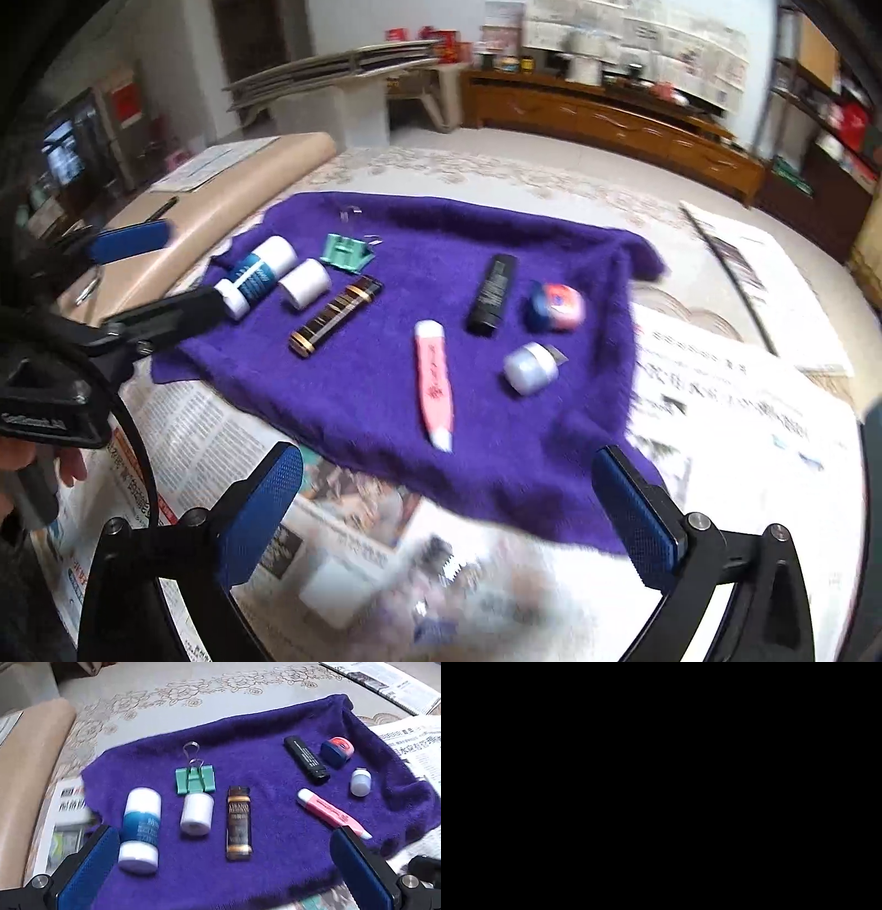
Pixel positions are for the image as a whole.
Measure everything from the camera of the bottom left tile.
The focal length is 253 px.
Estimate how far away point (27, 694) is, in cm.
100.4
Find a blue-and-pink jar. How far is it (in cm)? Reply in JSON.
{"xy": [337, 752], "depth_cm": 27.4}
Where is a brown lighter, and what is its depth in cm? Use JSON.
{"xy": [238, 829], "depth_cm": 22.5}
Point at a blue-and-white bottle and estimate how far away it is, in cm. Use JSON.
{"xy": [140, 830], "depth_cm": 20.4}
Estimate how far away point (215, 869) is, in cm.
20.7
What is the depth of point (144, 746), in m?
0.295
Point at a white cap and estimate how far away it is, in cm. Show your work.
Pixel: (196, 814)
Endpoints: (193, 836), (200, 793)
Apparent size = √((200 - 193)² + (836 - 793)²) = 44 px
True size ≈ 4.2 cm
Distance from the camera = focal length · true size / apparent size = 253 · 4.2 / 44 = 24.2 cm
